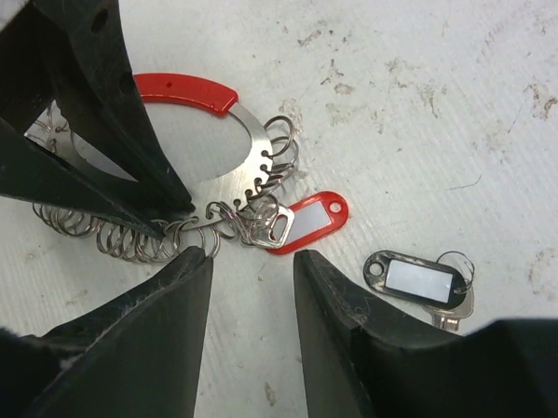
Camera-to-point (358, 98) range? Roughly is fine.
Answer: About 23 centimetres.
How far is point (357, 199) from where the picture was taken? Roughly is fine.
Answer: About 22 centimetres.
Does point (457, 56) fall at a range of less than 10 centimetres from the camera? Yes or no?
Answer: No.
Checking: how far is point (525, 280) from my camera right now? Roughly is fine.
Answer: About 20 centimetres.
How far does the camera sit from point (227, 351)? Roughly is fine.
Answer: About 20 centimetres.
